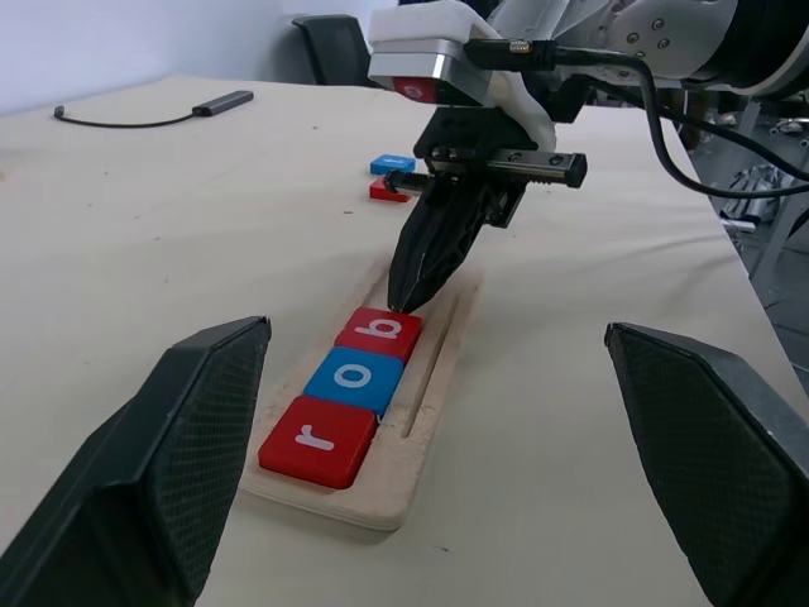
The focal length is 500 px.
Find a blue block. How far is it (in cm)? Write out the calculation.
Location: (358, 378)
Opposite edges: (319, 367), (394, 388)
Apparent size = √((394 − 319)² + (388 − 367)²) = 78 px
Physical size ≈ 3.3 cm
Depth = focal length × physical size / apparent size = 500 × 3.3 / 78 = 21.2 cm
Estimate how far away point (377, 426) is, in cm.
18.8
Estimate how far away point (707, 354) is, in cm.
7.4
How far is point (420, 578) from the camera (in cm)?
14.5
